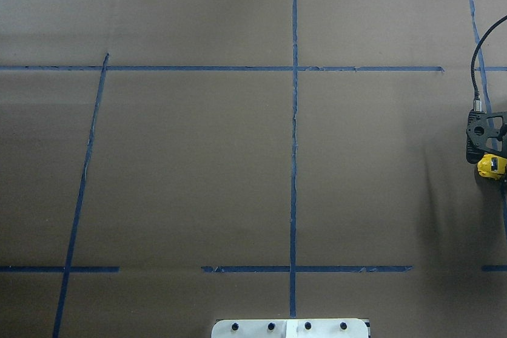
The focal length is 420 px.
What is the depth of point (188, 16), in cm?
93.9
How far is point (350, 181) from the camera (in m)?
0.816
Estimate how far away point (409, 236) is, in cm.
78.1
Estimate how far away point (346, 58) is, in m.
0.905
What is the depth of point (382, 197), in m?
0.799
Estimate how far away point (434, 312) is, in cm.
73.5
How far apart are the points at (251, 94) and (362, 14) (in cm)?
30.8
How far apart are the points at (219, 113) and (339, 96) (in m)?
0.247
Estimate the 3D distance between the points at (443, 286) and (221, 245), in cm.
40.0
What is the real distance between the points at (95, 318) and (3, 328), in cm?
15.2
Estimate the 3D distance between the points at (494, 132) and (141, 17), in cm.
75.3
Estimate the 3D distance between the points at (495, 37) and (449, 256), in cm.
48.2
